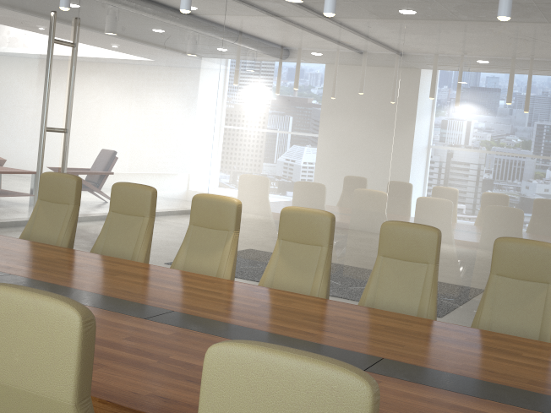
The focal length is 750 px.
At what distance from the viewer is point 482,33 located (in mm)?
6593

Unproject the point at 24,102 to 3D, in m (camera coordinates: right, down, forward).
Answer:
(-3.03, -1.26, 9.19)

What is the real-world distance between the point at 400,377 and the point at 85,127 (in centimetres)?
631

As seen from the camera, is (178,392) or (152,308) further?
(152,308)

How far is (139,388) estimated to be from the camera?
9.51 ft

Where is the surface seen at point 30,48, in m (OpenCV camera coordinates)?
(-2.94, -1.91, 9.12)

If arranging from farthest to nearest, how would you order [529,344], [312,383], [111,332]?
1. [529,344]
2. [111,332]
3. [312,383]

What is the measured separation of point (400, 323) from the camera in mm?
4372

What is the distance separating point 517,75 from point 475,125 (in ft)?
1.87

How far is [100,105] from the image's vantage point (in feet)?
28.4

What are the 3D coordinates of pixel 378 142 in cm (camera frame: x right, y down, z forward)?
(98, -61, 709)

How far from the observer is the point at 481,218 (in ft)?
21.9

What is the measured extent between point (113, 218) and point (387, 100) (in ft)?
8.99

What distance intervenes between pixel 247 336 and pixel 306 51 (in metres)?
4.27

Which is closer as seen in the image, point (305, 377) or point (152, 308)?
point (305, 377)

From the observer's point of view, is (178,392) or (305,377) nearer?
(305,377)

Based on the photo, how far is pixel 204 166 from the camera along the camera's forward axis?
316 inches

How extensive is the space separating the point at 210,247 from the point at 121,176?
9.94ft

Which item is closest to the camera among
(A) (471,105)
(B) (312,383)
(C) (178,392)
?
(B) (312,383)

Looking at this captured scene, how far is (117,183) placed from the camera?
633 cm

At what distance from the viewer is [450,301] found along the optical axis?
22.4 feet

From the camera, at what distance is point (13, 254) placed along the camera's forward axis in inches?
212

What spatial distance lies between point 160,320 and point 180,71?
4.69 metres
